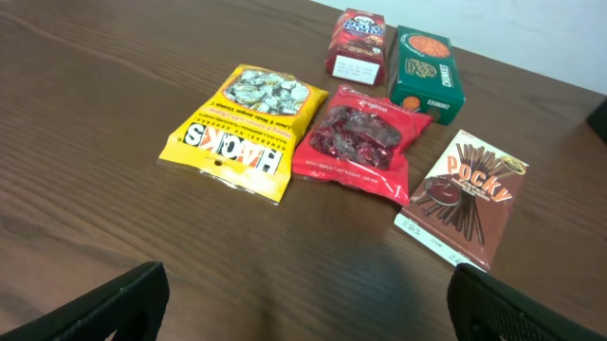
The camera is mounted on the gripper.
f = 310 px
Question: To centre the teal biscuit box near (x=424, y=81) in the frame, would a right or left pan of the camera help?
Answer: Right.

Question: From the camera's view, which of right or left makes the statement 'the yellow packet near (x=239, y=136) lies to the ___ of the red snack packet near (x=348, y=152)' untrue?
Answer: Right.

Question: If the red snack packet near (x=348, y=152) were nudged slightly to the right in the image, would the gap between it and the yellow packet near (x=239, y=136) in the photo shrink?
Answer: No.

